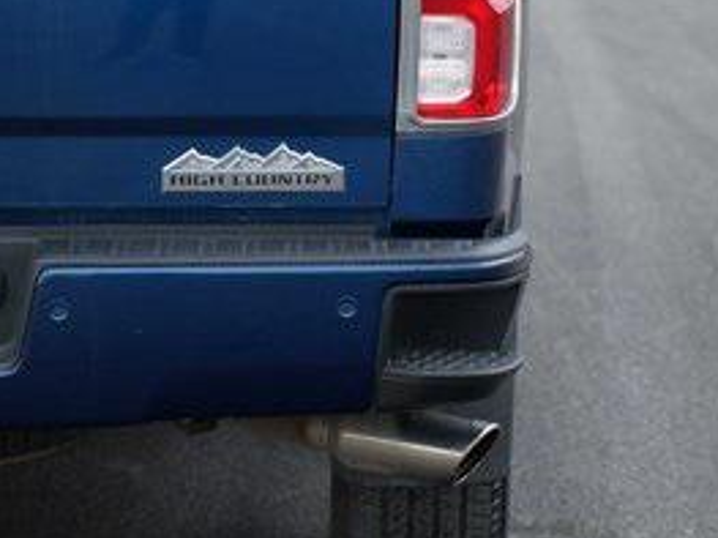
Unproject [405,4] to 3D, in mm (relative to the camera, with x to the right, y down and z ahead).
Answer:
(74, -423, 4540)

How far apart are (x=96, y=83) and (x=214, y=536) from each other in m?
1.69

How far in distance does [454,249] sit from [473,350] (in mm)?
196

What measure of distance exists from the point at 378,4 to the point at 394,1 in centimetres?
3

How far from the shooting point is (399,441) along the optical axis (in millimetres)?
4939

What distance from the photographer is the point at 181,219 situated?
461cm

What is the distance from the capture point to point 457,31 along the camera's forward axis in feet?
15.0

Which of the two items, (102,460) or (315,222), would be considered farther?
(102,460)

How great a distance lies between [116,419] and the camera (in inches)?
183

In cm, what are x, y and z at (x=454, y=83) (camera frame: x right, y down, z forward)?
(15, -30, 461)

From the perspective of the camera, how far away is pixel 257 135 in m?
4.56

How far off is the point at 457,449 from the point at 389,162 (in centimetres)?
59

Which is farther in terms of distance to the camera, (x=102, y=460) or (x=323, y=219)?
(x=102, y=460)

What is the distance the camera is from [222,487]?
633cm

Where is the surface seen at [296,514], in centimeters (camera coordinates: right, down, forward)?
(-13, 52, 611)

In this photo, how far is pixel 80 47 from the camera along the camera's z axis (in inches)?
176

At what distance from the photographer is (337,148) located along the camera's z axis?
459 centimetres

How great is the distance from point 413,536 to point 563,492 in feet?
3.21

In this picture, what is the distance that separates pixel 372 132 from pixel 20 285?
62 centimetres

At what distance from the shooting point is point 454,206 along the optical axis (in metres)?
4.65
